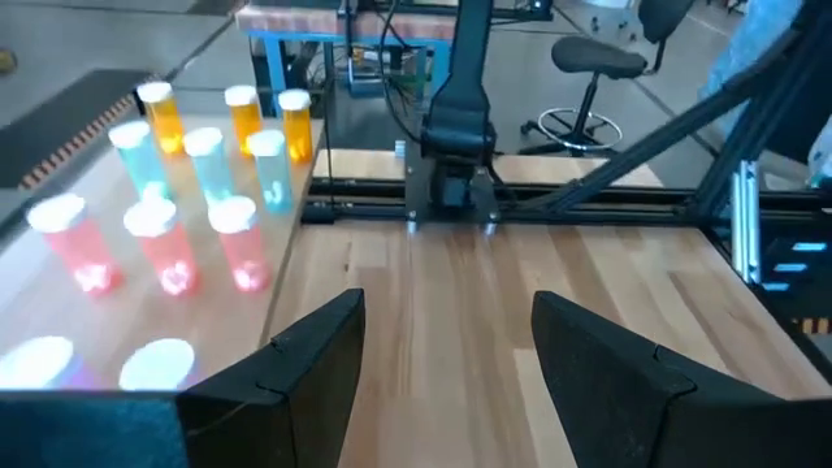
Input: Report the horizontal and vertical correction that brings the gripper in line with the white ribbed cap seen at (154, 91).
1) right: 25.1 cm / up: 5.1 cm
2) left: 25.1 cm / up: 5.1 cm
3) left: 25.1 cm / down: 5.1 cm
4) right: 25.1 cm / down: 5.1 cm
Output: 2
Input: Relative to the gripper, how far over to the left or right is the red-pink white-capped bottle seen at (151, 222)?
1) right: 16.5 cm
2) left: 16.5 cm
Output: 2
